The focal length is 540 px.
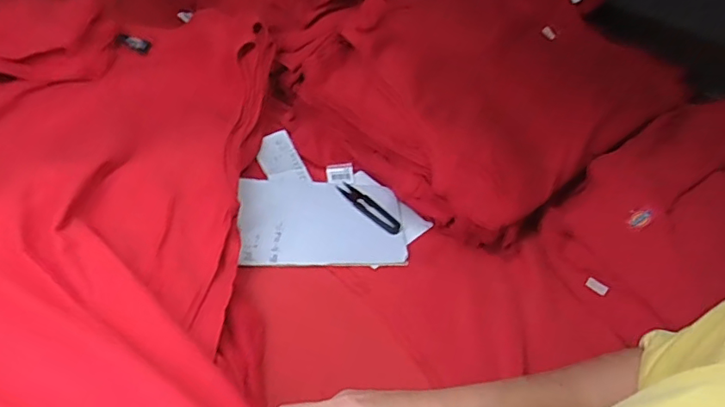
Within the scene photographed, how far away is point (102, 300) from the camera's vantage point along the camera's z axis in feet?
1.417

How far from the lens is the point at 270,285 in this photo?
0.567 metres

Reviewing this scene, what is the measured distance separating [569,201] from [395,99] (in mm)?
248

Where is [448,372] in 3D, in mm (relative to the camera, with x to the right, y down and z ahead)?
(89, 176, 558)

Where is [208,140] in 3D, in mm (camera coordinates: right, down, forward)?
(-172, -70, 603)

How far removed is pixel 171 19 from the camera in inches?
36.84

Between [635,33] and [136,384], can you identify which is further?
[635,33]

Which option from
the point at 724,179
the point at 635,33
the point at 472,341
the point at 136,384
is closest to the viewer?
the point at 136,384

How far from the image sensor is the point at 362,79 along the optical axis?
69.5cm

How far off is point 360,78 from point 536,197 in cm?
26.7

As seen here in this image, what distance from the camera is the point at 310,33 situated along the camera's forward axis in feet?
2.379

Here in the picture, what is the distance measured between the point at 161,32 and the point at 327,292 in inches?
17.70

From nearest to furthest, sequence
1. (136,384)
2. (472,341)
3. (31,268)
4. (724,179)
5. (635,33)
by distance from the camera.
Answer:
(136,384), (31,268), (472,341), (724,179), (635,33)

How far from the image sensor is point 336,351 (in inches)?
21.85

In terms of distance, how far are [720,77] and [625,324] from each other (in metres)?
0.590

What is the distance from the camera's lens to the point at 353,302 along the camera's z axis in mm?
571

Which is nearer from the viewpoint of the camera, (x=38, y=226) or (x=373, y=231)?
(x=38, y=226)

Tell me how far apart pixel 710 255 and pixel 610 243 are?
4.13 inches

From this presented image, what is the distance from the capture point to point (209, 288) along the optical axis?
1.615ft

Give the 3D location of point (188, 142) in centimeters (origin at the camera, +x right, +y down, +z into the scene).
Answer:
(-19.0, -6.7, 58.8)

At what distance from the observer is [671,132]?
70.2cm

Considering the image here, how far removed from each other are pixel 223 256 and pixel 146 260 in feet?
0.235

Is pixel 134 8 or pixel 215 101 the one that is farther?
pixel 134 8
